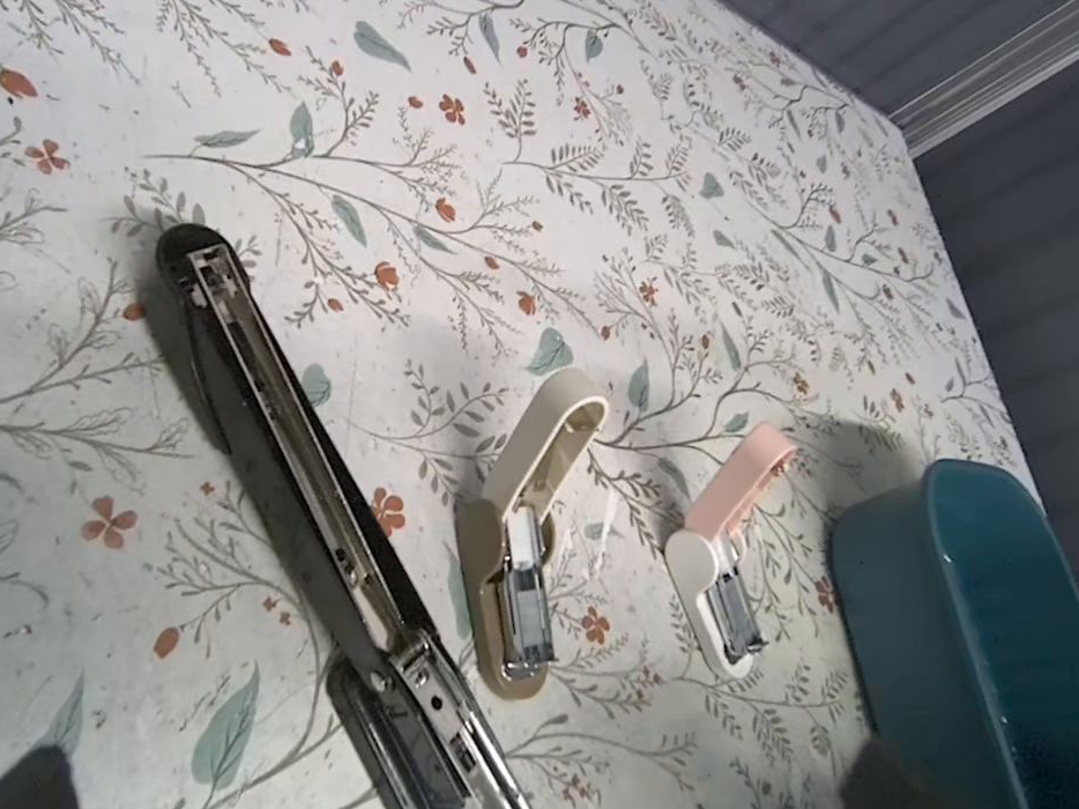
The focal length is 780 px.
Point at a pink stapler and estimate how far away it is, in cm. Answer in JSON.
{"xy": [707, 541], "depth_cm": 34.3}
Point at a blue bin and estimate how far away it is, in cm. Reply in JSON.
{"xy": [977, 536], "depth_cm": 49.0}
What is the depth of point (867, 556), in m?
0.42
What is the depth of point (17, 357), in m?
0.23
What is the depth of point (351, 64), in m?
0.36
